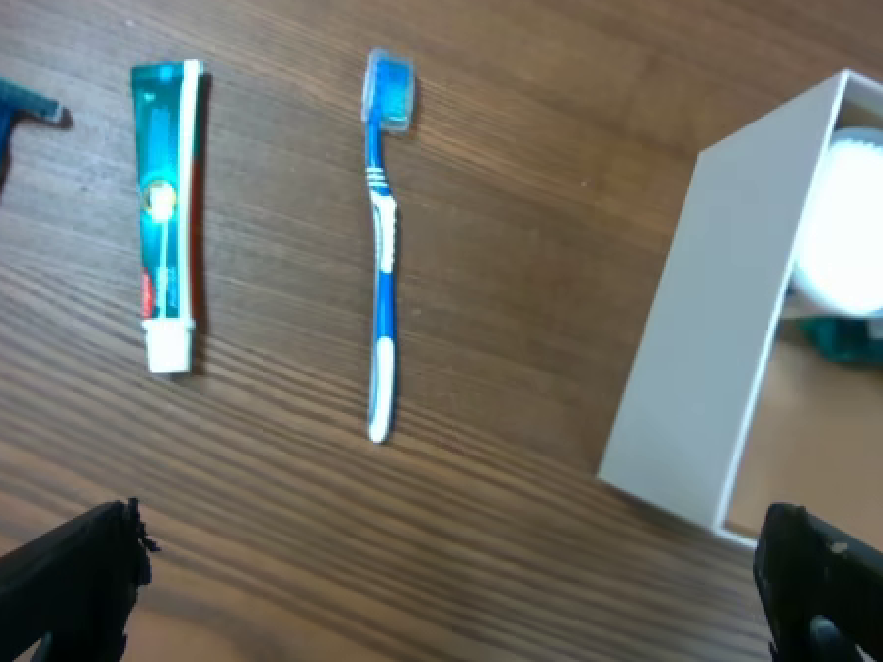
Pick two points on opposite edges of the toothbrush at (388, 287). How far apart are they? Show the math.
Real span: about 18.4 cm
Edges: (388, 54), (388, 435)
Apparent span = 435 - 54 = 381 px
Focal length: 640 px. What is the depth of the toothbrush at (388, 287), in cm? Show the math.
Distance = focal length * real span / apparent span = 640 * 18.4 / 381 = 30.9 cm
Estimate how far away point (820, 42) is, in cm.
36.5
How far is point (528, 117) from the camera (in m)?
0.331
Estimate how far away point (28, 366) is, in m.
0.284
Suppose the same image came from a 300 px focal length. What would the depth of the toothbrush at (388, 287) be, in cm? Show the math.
Distance = focal length * real span / apparent span = 300 * 18.4 / 381 = 14.5 cm
